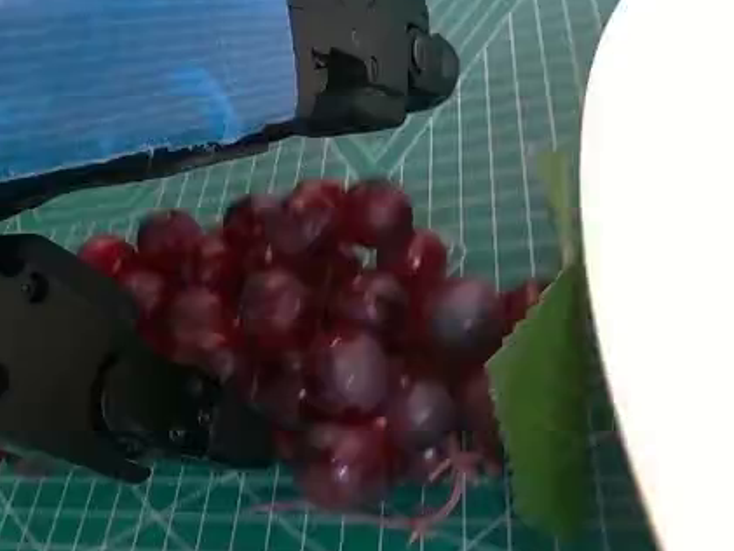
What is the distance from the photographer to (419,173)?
230 mm

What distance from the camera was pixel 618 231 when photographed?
0.417ft

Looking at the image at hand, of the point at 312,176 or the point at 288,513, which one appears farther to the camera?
the point at 312,176

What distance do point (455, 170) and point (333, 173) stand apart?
0.142 feet

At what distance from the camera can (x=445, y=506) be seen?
161 mm

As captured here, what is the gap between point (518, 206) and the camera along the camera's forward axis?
0.687 feet

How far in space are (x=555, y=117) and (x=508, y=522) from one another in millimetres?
131

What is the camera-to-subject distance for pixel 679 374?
0.112 metres

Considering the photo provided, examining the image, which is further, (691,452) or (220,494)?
(220,494)

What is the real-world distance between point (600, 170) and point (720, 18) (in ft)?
0.197

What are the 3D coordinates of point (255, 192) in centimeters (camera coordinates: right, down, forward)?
(-4.1, -3.0, 24.8)

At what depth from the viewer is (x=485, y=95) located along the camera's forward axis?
0.244 meters

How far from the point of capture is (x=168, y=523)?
0.178 m

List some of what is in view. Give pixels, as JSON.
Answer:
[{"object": "grapes", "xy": [328, 342]}]

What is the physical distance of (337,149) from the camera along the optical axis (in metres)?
0.249

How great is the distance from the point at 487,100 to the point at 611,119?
107 millimetres

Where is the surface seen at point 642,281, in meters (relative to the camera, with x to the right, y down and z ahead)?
(0.047, 0.001, 0.122)

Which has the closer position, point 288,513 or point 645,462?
point 645,462
